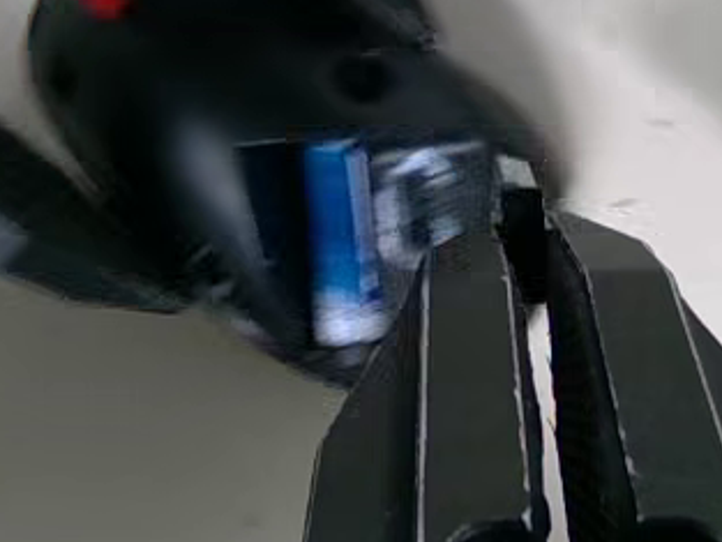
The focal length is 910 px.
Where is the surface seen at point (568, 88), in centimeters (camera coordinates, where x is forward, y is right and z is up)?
(15.3, 3.6, 3.2)

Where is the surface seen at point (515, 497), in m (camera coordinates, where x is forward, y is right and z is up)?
(0.061, 0.010, -0.015)

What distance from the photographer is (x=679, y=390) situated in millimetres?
66

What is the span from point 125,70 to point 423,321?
0.10 m

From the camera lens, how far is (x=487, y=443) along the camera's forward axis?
2.53 inches

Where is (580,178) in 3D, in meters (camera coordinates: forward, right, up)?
(0.153, 0.038, 0.016)

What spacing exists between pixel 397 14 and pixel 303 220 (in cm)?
3.5

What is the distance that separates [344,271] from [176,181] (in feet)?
0.10

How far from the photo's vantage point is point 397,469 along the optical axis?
0.213 ft

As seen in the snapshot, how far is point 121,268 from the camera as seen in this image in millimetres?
142

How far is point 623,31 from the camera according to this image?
150 mm

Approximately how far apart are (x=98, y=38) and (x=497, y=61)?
69 mm

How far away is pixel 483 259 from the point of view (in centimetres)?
8.3

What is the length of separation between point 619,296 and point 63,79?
0.12 metres

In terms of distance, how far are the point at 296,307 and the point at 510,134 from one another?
0.04m

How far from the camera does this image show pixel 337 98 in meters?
0.14

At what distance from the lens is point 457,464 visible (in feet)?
0.21

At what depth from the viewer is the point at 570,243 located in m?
0.08
